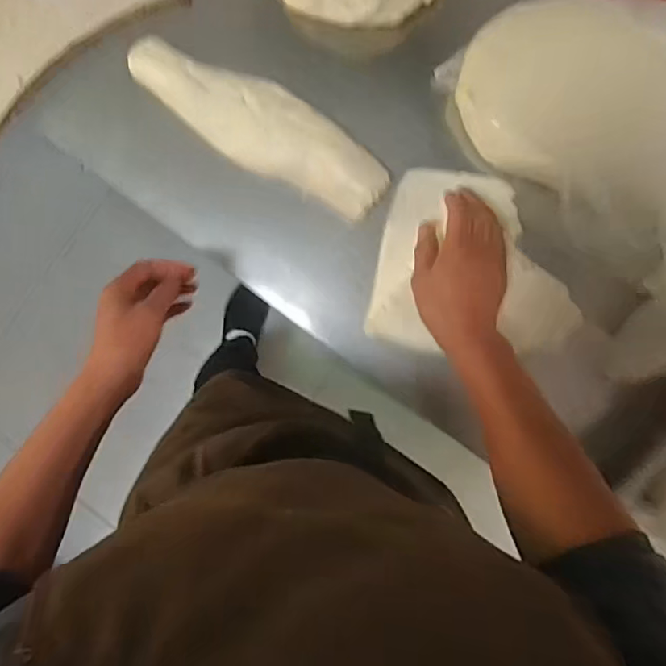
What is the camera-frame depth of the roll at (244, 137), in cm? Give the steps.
Edge pixels: (132, 46), (377, 201)
Real size across the view ≈ 36.2 cm
Size in pixels = sqrt((377 - 132)^2 + (201 - 46)^2) = 290 px
Focal length ≈ 530 px
Depth = focal length * real size / size in pixels = 530 * 36.2 / 290 = 66.2 cm
